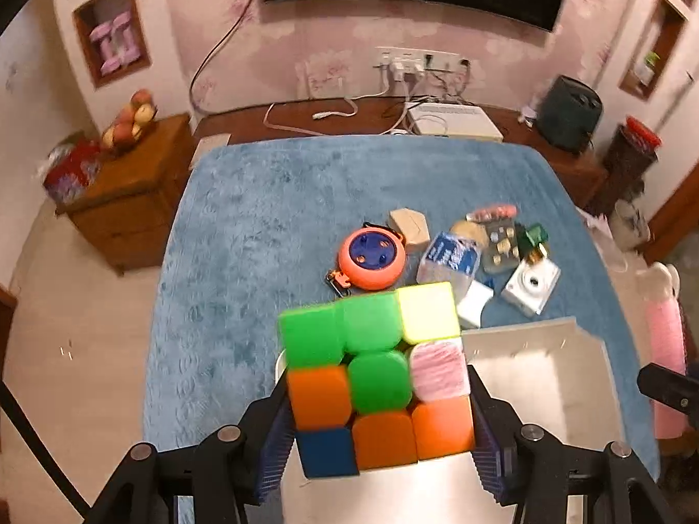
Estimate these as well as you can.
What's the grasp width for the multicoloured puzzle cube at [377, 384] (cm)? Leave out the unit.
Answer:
5.2
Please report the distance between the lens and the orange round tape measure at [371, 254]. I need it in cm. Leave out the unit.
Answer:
35.1
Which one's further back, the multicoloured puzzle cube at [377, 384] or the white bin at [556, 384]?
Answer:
white bin
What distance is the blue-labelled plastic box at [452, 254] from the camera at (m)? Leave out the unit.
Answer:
0.337
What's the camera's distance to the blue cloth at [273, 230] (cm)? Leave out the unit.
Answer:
39.6
